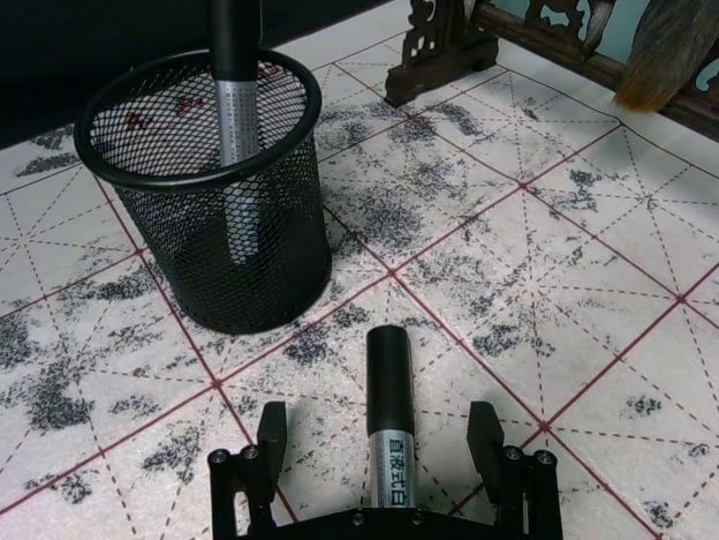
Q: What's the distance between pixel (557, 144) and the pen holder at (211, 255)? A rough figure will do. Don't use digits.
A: Twenty-three centimetres
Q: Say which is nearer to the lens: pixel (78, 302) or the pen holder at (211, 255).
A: The pen holder at (211, 255)
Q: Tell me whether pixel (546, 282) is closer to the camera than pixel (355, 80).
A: Yes
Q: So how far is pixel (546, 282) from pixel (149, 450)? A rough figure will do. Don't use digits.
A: Twenty centimetres
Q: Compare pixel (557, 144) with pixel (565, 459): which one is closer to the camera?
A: Pixel (565, 459)
